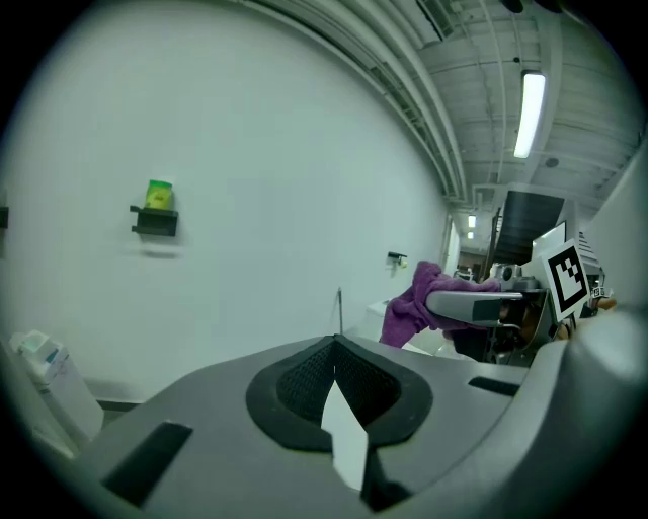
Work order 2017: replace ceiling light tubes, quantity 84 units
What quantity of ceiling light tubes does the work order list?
84 units
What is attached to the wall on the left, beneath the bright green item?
A small black shelf
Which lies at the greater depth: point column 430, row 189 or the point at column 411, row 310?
Point column 430, row 189
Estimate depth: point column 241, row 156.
1.8 feet
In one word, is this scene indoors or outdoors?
Indoors
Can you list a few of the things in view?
Green package, small wall shelf, purple cloth, black-and-white square marker, ceiling light
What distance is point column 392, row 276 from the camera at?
5.5 feet
